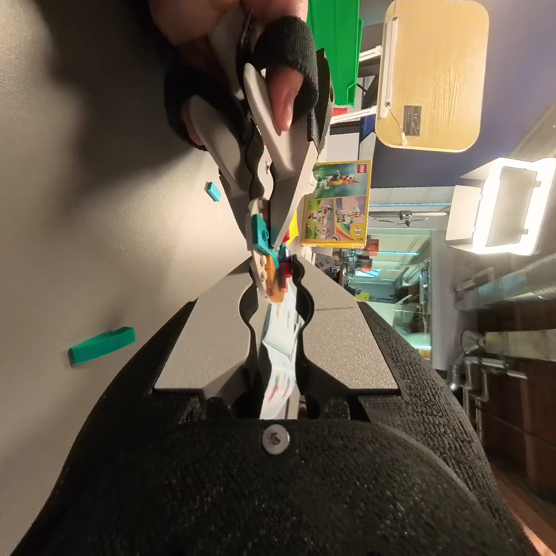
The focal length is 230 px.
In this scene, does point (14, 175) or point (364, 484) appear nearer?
point (364, 484)

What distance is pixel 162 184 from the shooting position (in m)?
0.146

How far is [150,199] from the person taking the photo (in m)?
0.138

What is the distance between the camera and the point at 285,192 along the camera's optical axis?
0.128m

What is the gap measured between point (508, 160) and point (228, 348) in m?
0.746

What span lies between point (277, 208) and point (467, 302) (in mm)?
5208

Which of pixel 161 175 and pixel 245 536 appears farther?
pixel 161 175

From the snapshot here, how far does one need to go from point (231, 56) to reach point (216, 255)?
0.135 m

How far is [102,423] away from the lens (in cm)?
5.7

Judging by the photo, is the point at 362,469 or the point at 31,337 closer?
the point at 362,469

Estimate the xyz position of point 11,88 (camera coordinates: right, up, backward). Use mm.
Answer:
(-92, 65, -80)

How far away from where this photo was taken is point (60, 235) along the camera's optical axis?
97mm

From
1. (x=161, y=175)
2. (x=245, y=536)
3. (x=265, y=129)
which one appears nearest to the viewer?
(x=245, y=536)

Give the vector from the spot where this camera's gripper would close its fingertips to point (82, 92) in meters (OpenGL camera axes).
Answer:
(-0.084, 0.066, 0.053)

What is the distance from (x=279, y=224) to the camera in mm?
126

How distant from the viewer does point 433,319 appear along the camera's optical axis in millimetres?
4620

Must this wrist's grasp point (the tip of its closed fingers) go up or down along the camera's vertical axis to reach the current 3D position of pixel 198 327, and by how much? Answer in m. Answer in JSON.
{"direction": "down", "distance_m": 0.031}

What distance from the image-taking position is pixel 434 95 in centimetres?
53.7

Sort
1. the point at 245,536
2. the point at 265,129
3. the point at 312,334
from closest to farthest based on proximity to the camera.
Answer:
the point at 245,536 → the point at 312,334 → the point at 265,129

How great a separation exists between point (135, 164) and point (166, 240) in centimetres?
4.6

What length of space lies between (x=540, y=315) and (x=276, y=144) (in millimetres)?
4441

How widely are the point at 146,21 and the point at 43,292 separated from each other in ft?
0.494

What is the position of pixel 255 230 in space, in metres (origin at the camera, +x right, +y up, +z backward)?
(-0.011, 0.023, -0.113)

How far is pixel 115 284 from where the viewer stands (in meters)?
0.122

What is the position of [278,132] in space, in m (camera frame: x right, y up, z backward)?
(0.000, 0.074, -0.118)

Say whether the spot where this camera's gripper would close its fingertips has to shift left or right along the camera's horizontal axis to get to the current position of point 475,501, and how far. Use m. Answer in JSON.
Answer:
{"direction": "right", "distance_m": 0.037}

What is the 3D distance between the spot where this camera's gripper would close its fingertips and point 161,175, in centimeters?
8.8
